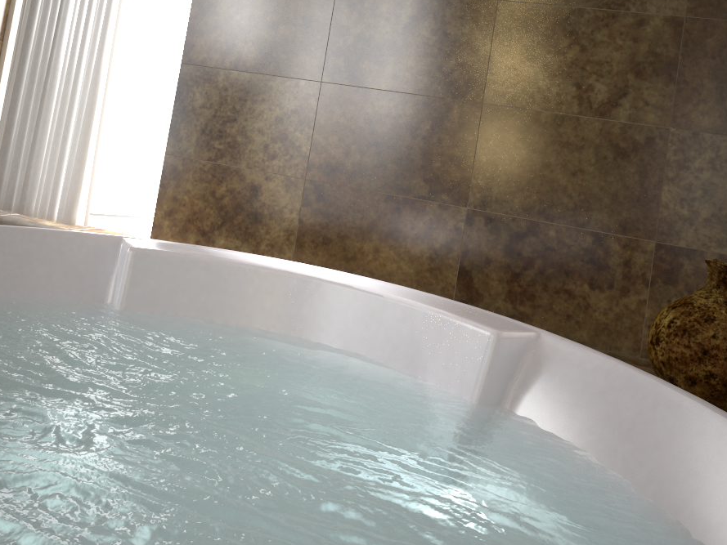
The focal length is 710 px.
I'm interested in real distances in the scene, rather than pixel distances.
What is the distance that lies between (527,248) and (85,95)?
1781 millimetres

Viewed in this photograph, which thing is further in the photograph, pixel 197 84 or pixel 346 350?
pixel 197 84

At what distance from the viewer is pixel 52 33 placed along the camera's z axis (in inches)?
107

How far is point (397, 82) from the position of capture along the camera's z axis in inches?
94.5

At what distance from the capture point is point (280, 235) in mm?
2592

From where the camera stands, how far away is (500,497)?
1024 mm

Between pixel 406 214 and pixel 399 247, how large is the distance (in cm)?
11

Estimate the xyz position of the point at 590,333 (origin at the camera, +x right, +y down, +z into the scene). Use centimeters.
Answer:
(71, 18, 233)

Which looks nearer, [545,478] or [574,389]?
[545,478]

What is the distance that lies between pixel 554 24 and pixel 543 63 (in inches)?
5.3

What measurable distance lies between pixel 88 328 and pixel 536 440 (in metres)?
0.84

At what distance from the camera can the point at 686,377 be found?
1346 millimetres

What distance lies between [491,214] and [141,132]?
2.00m

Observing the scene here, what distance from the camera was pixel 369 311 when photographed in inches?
61.4

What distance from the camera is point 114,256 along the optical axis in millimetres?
1645

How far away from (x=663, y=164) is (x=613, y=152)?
0.49ft

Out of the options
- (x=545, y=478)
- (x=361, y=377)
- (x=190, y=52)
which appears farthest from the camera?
(x=190, y=52)

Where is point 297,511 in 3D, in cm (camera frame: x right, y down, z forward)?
(-8, 27, 90)

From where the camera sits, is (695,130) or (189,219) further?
(189,219)

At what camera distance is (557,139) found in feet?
7.47

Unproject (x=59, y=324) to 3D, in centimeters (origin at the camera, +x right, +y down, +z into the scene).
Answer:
(-58, 10, 141)

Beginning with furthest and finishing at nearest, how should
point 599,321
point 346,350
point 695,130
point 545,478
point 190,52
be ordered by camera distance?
1. point 190,52
2. point 599,321
3. point 695,130
4. point 346,350
5. point 545,478

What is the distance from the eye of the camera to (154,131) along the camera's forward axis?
11.7 feet
